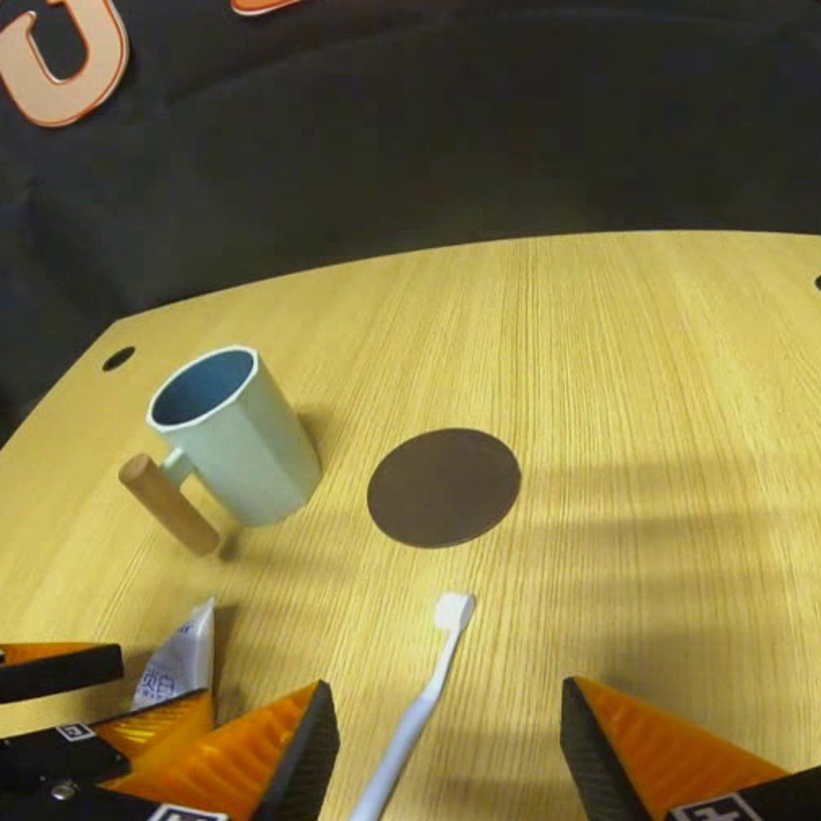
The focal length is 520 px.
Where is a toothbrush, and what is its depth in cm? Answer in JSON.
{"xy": [401, 743], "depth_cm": 20.6}
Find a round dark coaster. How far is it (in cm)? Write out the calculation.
Location: (443, 487)
Opposite edges: (368, 507), (519, 469)
Apparent size = sqrt((519 - 368)^2 + (507 - 469)^2) = 156 px
Actual size: about 9.5 cm
Depth = focal length * actual size / apparent size = 520 * 9.5 / 156 = 31.7 cm
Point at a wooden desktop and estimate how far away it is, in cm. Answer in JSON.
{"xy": [771, 516], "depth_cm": 24.1}
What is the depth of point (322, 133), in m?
0.43
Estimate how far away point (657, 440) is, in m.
0.30
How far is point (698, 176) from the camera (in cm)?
39.8
